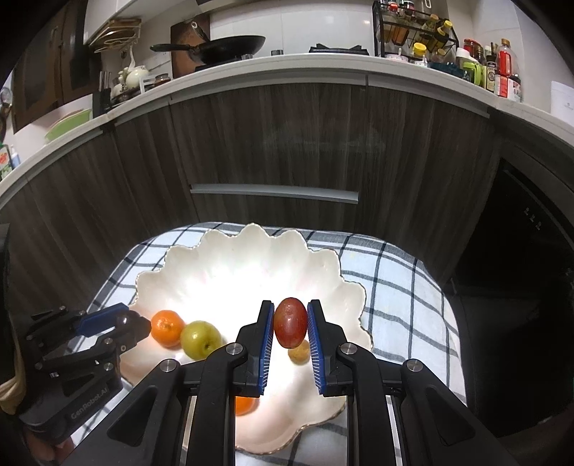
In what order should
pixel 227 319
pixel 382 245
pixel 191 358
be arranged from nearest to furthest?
pixel 191 358 < pixel 227 319 < pixel 382 245

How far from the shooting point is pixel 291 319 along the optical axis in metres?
0.113

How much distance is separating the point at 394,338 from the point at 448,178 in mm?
512

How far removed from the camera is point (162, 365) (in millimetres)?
63

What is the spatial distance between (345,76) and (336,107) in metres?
0.089

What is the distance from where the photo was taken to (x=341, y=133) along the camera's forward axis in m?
0.506

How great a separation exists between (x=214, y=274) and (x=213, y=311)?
0.055 meters

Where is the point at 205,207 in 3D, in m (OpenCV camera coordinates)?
(-0.324, -0.150, 0.779)

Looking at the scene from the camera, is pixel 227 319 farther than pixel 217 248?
No

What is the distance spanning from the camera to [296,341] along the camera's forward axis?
0.111 meters

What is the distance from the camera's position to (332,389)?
0.211 feet

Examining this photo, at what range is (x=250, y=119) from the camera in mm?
530

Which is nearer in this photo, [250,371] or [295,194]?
[250,371]

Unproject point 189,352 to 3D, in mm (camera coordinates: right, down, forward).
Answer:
(-110, 114, 202)

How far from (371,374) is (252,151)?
641mm

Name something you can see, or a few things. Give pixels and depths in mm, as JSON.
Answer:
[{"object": "smooth red oval fruit", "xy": [290, 322], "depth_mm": 112}]

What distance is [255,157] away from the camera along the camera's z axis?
60.8cm

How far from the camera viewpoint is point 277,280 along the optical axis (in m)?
0.302
